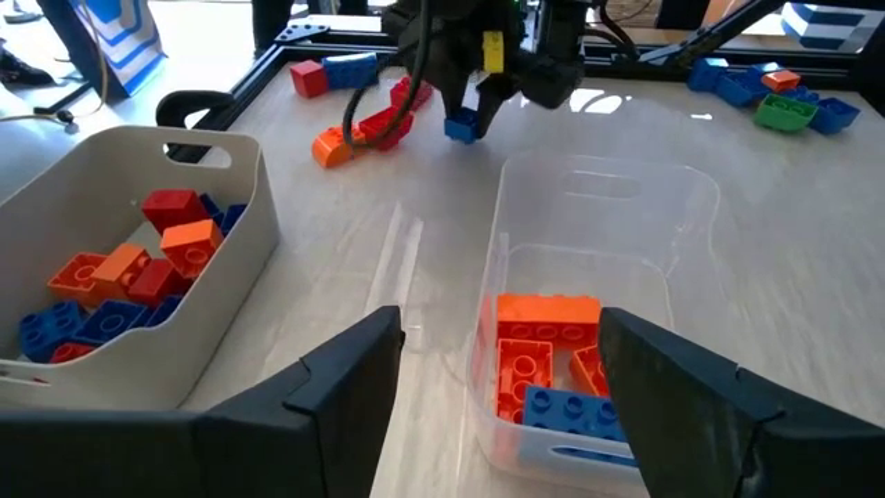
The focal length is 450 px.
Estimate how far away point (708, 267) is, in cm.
34.3
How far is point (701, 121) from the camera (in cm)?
48.7
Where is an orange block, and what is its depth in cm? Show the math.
Position in the image: (191, 241)
Edge pixels: (173, 264), (207, 220)
Size in the image = √((207 − 173)² + (264 − 220)²) = 56 px
Actual size ≈ 3.7 cm
Depth = focal length × actual size / size in the image = 450 × 3.7 / 56 = 29.7 cm
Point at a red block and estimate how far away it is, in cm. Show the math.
Position in the image: (309, 74)
Edge pixels: (303, 61), (315, 95)
Size in the image = √((315 − 303)² + (95 − 61)²) = 36 px
Actual size ≈ 4.1 cm
Depth = focal length × actual size / size in the image = 450 × 4.1 / 36 = 51.2 cm
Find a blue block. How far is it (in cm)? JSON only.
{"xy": [47, 327], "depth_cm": 28.4}
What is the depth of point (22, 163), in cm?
193.2
